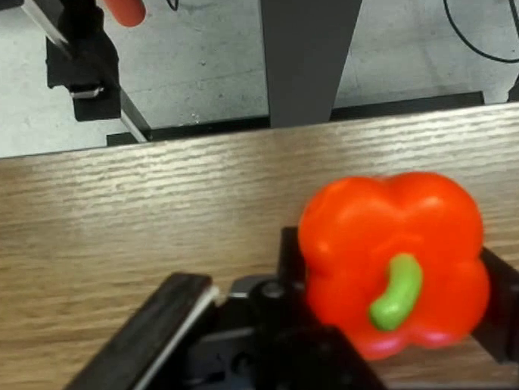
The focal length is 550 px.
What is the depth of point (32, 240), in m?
0.20
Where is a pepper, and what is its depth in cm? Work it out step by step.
Position in the image: (389, 233)
Edges: (307, 275), (481, 251)
Size in pixels = √((481 − 307)² + (275 − 251)²) = 176 px
Actual size ≈ 4.4 cm
Distance = focal length × actual size / size in pixels = 550 × 4.4 / 176 = 13.8 cm
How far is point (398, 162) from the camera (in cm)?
20.1
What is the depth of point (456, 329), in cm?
13.8
